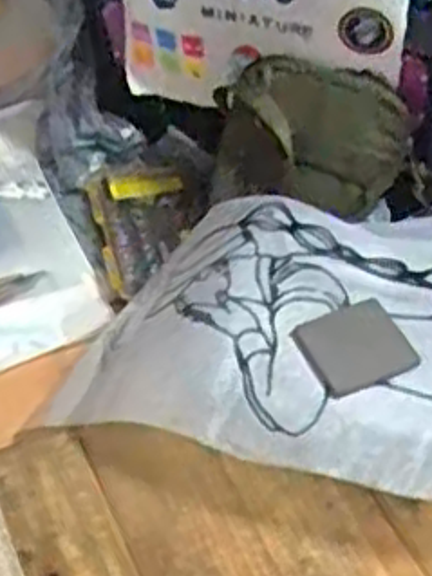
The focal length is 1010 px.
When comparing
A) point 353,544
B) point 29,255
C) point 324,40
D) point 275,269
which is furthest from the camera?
point 29,255

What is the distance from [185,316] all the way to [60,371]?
18.6 centimetres

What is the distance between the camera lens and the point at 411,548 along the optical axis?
2.440ft

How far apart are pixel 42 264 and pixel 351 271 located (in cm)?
36.1

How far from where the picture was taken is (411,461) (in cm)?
74.0

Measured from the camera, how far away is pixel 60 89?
121.1 cm

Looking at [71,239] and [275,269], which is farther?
[71,239]

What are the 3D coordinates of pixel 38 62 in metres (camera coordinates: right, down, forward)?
(-0.212, -0.270, 1.236)

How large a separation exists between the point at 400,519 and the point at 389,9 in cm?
45.7

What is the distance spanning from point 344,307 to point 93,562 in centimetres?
28.6

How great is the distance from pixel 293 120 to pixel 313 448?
383 mm

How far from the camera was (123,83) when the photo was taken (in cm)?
112.9

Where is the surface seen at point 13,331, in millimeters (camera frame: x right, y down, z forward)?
(-205, 44, 1038)

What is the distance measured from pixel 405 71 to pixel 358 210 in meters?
0.144

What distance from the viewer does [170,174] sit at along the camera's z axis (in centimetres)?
109.3

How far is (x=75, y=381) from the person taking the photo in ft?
3.115

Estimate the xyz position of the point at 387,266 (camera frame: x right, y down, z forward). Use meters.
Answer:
(0.147, -0.018, 0.863)

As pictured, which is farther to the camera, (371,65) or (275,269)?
(371,65)

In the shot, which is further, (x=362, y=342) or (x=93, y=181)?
(x=93, y=181)

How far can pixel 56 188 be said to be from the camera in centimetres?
114.4

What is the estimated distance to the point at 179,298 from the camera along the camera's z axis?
882 millimetres

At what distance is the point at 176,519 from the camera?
2.561 feet

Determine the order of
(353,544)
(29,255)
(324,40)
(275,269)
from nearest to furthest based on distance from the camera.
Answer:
(353,544)
(275,269)
(324,40)
(29,255)
